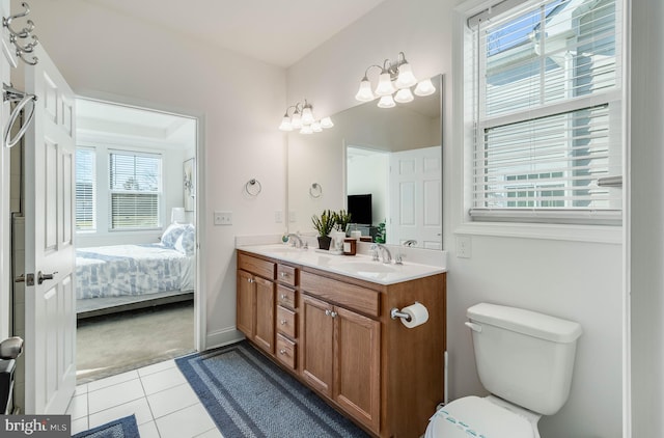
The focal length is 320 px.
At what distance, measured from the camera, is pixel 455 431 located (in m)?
1.18

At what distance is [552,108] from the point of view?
60.4 inches

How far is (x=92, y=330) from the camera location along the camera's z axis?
3.17 m

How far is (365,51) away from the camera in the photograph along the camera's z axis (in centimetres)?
238

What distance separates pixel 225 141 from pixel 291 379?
6.57 ft

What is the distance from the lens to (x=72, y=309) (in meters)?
2.03

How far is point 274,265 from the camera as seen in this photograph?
2.36 metres

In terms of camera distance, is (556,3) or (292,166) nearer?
(556,3)

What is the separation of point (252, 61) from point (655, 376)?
129 inches

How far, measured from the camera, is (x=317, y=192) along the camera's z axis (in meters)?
2.87

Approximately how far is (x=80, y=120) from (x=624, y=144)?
5938 millimetres

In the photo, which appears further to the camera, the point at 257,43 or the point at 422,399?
the point at 257,43

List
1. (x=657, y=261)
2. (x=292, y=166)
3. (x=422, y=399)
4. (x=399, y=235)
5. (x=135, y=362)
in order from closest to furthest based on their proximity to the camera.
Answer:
1. (x=657, y=261)
2. (x=422, y=399)
3. (x=399, y=235)
4. (x=135, y=362)
5. (x=292, y=166)

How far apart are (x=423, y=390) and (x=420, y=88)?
170 centimetres

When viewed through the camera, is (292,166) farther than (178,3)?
Yes

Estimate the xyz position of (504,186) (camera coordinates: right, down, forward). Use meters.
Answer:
(0.92, -0.17, 1.71)

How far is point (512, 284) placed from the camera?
1603 mm

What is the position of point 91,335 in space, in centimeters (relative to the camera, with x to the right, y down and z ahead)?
(-227, 110, 304)

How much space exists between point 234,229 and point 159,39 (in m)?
1.61

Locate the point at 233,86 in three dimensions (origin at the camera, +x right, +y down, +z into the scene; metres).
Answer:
(-0.88, -1.18, 2.88)

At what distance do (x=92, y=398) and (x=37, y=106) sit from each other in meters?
1.77

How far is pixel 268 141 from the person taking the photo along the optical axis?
10.1ft

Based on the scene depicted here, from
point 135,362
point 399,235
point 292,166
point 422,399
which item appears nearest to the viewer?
point 422,399
